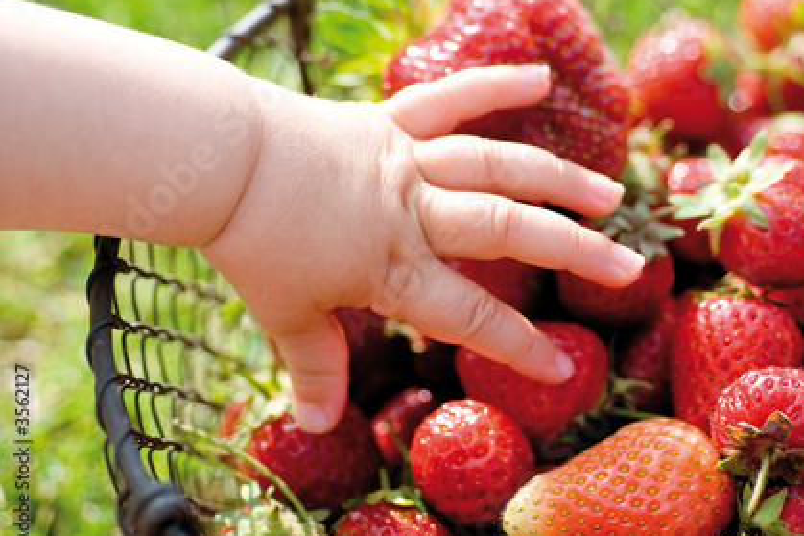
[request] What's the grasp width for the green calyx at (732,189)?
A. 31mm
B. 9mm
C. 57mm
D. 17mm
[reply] A
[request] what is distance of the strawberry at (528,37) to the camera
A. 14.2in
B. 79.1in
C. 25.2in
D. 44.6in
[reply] A
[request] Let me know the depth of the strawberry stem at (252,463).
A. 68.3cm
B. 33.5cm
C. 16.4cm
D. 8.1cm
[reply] B
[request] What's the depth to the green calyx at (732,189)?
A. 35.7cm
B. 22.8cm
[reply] A
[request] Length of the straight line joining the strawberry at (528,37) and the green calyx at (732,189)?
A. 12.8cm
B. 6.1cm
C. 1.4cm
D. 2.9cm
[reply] B
